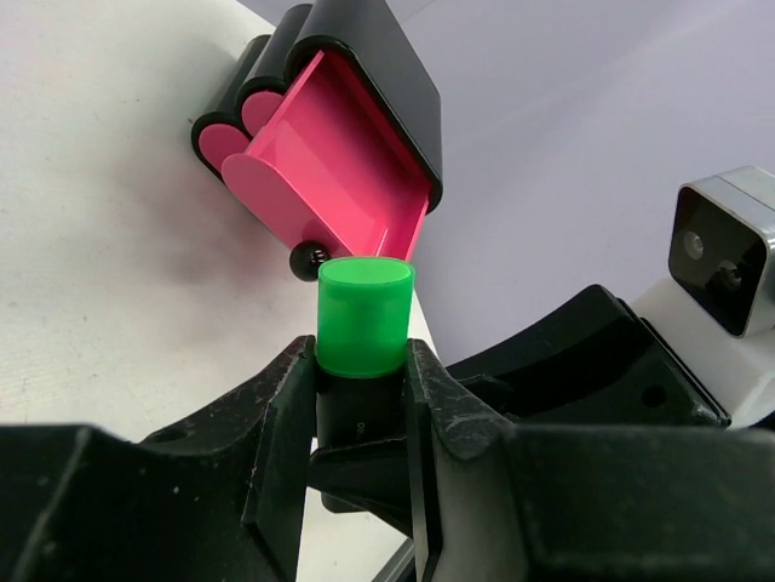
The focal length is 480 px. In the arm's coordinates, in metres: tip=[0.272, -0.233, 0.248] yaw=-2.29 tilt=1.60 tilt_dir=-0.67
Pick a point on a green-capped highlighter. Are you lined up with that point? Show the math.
Green-capped highlighter: at (365, 291)
Spot straight below the gripper: (2, 491)
Gap right in the picture ≈ -0.025 m, ignoring height (the point only appears right of the landing spot because of the viewpoint)
Gap up in the picture ≈ -0.005 m, ignoring height (the point only appears above the landing spot because of the viewpoint)
Picture right, in the arm's axes = (cos(yaw), sin(yaw)) = (cos(-2.29), sin(-2.29)) = (-0.659, -0.752)
Picture up, in the arm's axes = (-sin(yaw), cos(yaw)) = (0.752, -0.659)
Move = gap right * picture right + gap up * picture up = -0.025 * (-0.659, -0.752) + (-0.005) * (0.752, -0.659) = (0.013, 0.022) m
Target = tip + move = (0.272, -0.233) + (0.013, 0.022) = (0.285, -0.211) m
Length of the move = sqrt(0.013^2 + 0.022^2) = 0.026 m
Lined up (within 0.02 m)? 0.026 >= 0.02, so no
